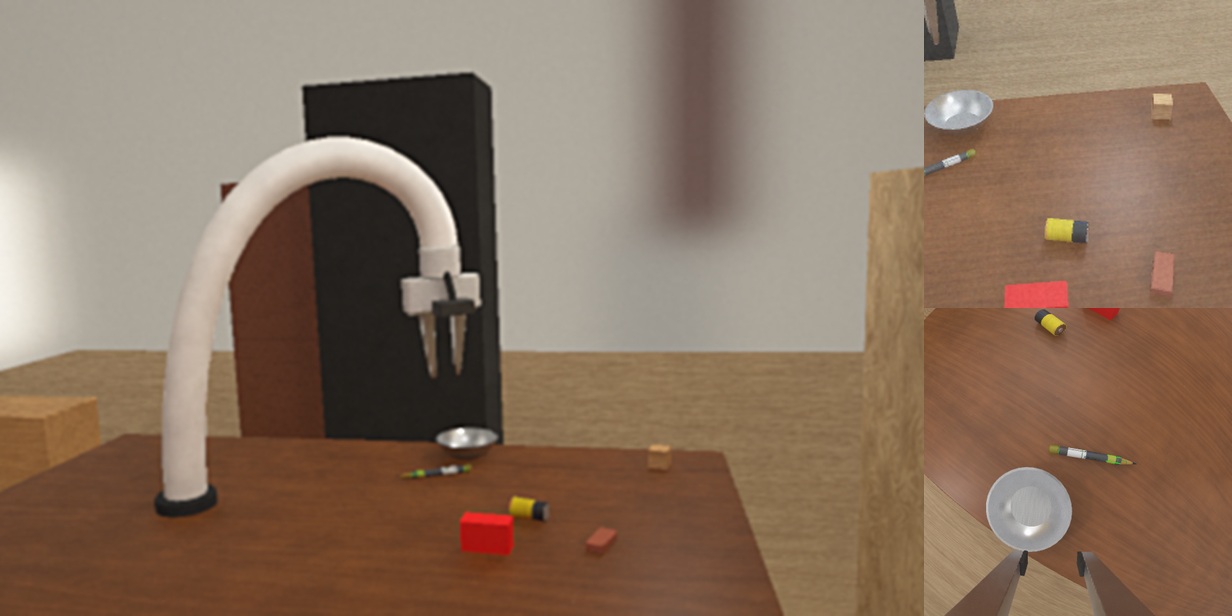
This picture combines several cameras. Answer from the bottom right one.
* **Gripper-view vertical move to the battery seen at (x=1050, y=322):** up
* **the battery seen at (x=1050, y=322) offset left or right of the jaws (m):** 0.004 left
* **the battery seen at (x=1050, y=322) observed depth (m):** 0.231
